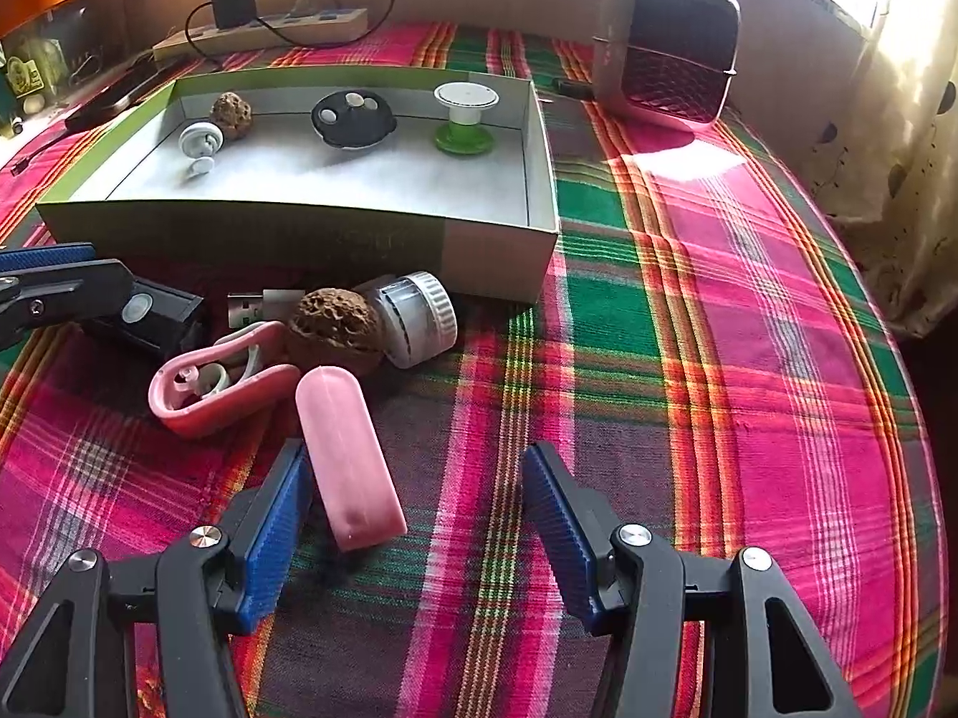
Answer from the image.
> Shove the white cap at (x=418, y=317) away from the USB plug: does it go left or right in this picture?
right
> In a vertically flipped version of this photo, is the shallow green box at (x=246, y=231) on the left or right?
left
> If the USB plug and the white cap at (x=418, y=317) were accidentally swapped, on which side of the white cap at (x=418, y=317) would the USB plug then be, left or right?
right
> With the gripper at the image centre, which of its sides is more likely to bump the pink open case at (x=218, y=385), right or left?
left
